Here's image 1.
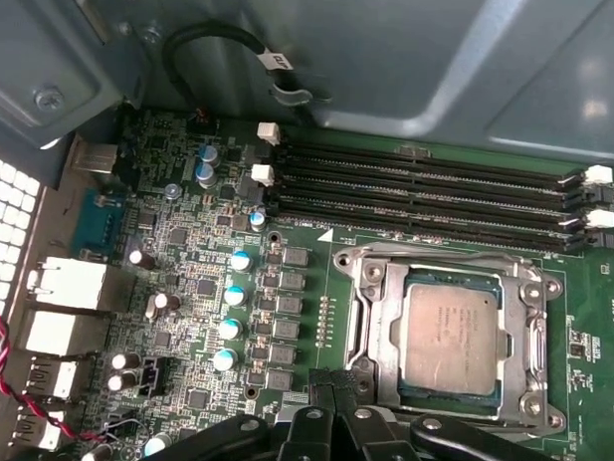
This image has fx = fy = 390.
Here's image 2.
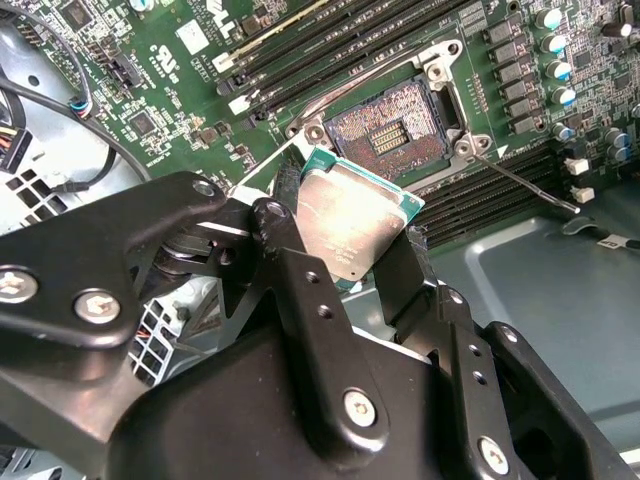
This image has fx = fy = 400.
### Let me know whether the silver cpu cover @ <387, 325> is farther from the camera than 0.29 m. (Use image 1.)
No

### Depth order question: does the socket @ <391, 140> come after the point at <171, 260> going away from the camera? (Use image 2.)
Yes

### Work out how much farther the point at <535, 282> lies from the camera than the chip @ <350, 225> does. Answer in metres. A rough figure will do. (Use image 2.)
By about 0.07 m.

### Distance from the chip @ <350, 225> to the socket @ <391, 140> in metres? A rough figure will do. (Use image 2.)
Looks like 0.10 m.

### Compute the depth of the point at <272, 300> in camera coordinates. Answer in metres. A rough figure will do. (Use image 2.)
Close to 0.09 m.

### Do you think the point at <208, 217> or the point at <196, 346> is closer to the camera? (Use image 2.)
The point at <208, 217> is nearer the lens.

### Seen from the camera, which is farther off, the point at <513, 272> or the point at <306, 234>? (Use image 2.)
That's the point at <513, 272>.

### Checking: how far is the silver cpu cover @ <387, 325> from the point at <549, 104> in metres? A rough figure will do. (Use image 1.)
It's about 0.11 m.

